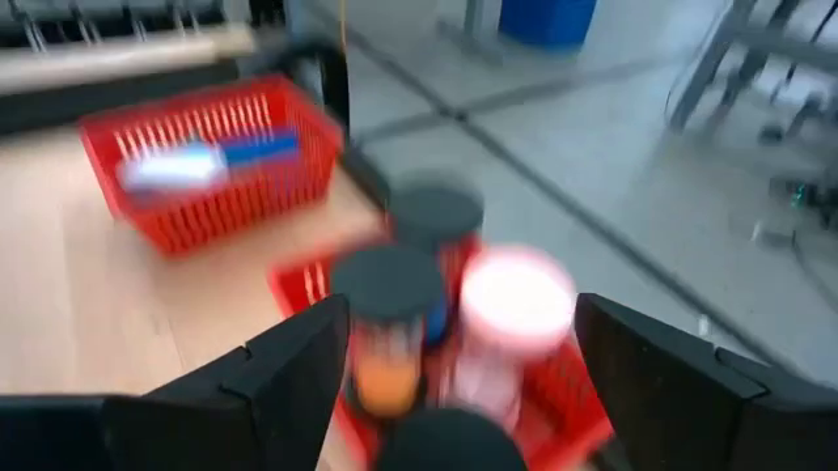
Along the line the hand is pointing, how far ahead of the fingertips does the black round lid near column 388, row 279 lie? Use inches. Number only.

1.8

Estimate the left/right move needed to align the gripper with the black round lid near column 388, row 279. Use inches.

left: 0.9

